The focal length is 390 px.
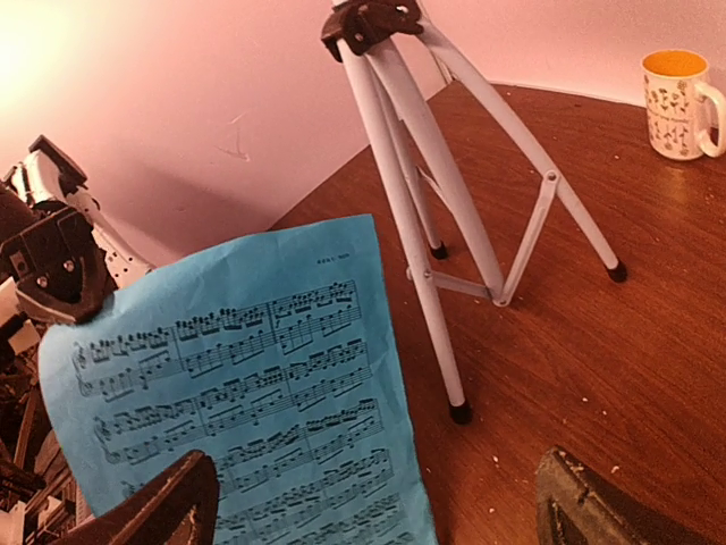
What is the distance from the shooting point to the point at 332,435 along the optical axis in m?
0.220

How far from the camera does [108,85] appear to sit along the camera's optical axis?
556 millimetres

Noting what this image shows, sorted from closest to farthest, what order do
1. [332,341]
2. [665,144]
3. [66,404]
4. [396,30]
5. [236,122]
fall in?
[66,404] < [396,30] < [332,341] < [665,144] < [236,122]

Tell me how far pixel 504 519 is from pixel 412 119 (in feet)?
0.996

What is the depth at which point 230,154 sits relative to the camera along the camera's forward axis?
733 mm

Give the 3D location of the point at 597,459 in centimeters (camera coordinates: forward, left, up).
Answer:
(24.0, -17.9, -14.8)

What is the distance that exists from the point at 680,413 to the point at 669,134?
12.69 inches

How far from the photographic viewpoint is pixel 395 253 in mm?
522

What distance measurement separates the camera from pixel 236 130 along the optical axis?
71.6cm

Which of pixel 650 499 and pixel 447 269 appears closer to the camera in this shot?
pixel 650 499

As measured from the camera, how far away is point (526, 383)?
0.316m

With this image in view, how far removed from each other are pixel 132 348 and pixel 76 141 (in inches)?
26.34

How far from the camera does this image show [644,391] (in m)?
0.251

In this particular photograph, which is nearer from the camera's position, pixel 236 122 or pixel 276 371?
pixel 276 371

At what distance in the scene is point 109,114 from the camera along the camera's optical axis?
1.905ft

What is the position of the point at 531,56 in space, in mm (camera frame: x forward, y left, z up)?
(603, -306, 401)

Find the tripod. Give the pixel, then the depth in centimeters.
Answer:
(456, 202), 28.2 centimeters

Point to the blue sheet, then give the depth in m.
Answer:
[251,397], 0.195 m

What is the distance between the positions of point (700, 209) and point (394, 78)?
368 mm
